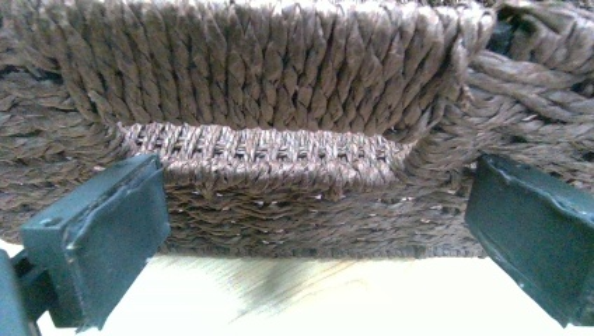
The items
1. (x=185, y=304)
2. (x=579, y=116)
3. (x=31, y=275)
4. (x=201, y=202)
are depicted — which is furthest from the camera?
(x=185, y=304)

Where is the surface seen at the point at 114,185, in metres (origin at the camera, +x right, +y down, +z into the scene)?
(-0.041, 0.004, 0.069)

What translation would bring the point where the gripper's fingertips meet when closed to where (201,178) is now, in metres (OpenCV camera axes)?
(-0.036, 0.008, -0.008)

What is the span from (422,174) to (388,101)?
0.143 feet

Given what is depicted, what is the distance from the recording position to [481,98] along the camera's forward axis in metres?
0.070

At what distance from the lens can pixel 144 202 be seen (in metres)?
0.077

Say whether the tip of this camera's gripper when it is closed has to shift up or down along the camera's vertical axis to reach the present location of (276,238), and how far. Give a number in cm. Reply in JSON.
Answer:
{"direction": "down", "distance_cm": 3.7}

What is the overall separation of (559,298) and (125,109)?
0.099 metres

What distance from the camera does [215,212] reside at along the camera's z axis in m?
0.126

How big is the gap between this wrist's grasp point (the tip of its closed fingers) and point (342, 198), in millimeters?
23

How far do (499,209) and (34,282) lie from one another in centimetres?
10.0

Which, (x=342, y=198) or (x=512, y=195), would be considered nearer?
(x=512, y=195)

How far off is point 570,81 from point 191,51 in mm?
87

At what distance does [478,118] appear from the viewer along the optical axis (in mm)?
77

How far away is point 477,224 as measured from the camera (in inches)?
3.29

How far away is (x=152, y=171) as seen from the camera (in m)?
0.081

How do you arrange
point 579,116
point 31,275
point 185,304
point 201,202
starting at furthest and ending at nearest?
point 185,304 > point 201,202 > point 579,116 > point 31,275

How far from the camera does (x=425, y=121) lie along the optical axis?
0.249ft

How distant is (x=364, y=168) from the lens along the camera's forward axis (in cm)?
11.0

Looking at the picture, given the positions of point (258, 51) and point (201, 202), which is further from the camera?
point (201, 202)

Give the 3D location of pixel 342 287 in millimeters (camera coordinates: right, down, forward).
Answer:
(22, 57, 146)

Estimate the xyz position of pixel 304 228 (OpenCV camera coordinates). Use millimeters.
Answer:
(3, 27, 135)

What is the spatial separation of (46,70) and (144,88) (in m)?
0.022

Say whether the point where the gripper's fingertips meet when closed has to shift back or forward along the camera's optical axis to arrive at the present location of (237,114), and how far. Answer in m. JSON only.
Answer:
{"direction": "back", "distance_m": 0.034}

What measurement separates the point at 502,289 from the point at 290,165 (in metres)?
0.127

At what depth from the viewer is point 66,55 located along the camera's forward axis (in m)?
0.062
